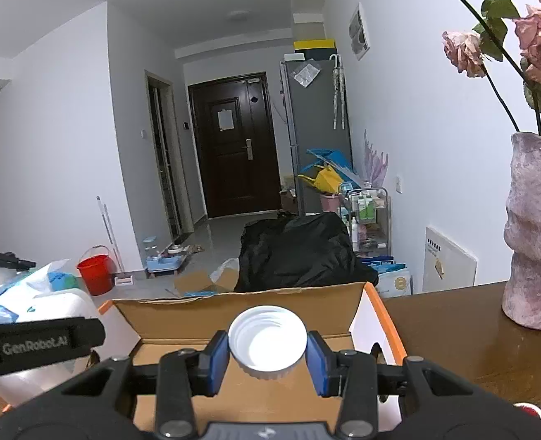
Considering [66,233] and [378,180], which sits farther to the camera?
[66,233]

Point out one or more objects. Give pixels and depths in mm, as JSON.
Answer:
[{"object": "wooden table", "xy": [474, 340], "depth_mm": 287}, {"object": "white screw cap", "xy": [267, 344], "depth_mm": 138}]

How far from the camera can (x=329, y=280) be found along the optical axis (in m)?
1.29

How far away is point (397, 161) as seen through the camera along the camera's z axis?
5.154 feet

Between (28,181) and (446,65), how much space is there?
337.6 centimetres

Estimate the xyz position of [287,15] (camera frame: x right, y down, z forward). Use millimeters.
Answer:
(213, -2678, 3347)

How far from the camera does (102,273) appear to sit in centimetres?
240.5

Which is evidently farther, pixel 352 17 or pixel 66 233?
pixel 66 233

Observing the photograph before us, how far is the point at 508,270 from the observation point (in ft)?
2.19

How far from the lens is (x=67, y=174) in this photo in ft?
7.78

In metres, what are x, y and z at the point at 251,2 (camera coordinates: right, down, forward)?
(-0.200, -2.519, 2.880)

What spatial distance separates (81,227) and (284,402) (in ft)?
9.34

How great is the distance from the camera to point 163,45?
351.1 cm

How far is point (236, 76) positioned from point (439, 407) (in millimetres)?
4720

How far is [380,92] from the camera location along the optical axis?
5.482 ft

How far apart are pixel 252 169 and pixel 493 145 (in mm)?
3981

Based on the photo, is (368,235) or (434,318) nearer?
(434,318)

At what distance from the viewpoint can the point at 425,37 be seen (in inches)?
37.81
